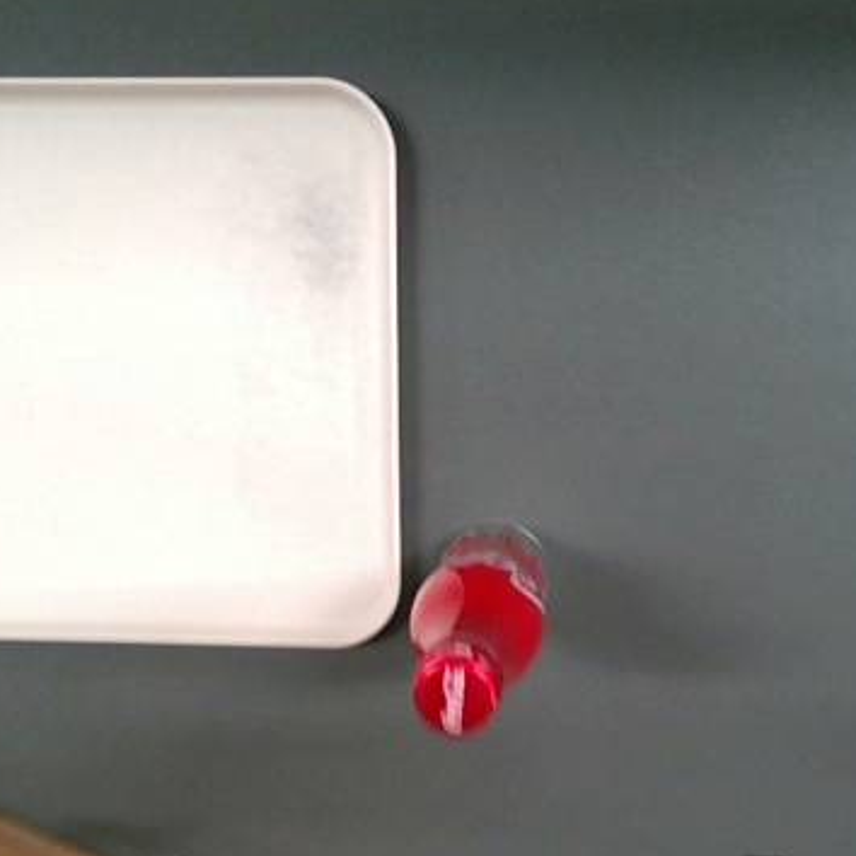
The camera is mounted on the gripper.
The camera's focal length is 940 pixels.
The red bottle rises 17.8 centimetres from the tabletop.
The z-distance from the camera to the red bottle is 32.0 centimetres.
